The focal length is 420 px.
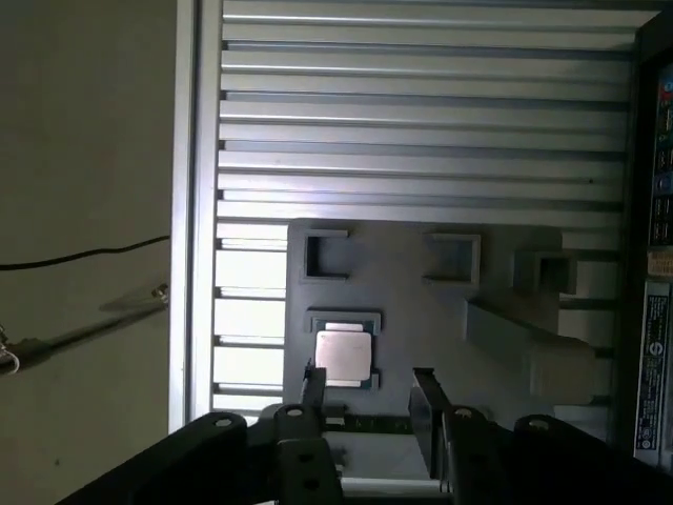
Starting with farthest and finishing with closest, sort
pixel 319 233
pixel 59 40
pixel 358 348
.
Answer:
pixel 59 40, pixel 358 348, pixel 319 233

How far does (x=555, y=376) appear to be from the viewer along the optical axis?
19.2 centimetres

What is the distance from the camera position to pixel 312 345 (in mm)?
331

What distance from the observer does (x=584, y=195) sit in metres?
0.330

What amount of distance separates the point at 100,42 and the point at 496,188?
1262mm

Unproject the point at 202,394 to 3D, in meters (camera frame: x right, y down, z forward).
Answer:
(-0.111, 0.113, 0.342)

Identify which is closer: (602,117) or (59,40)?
(602,117)

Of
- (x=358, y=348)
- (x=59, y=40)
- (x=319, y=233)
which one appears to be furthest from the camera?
(x=59, y=40)

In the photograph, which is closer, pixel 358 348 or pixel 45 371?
pixel 358 348

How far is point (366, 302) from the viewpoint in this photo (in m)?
0.330

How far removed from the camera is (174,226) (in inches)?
13.22

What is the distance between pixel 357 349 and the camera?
1.038 ft

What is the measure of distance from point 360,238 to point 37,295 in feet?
4.004

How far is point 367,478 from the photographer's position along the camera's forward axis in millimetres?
337

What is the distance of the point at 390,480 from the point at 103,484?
308 millimetres

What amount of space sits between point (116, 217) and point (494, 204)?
1.118 metres

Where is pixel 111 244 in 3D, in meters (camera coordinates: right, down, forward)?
(-0.635, -0.036, 1.164)

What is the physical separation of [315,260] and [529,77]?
0.734 ft

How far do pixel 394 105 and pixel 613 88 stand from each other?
6.85 inches

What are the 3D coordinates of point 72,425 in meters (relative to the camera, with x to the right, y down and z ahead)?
(-0.773, 0.489, 1.197)

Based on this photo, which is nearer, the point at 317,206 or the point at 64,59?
the point at 317,206

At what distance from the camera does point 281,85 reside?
33.2cm

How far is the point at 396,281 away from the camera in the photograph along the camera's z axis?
329 millimetres
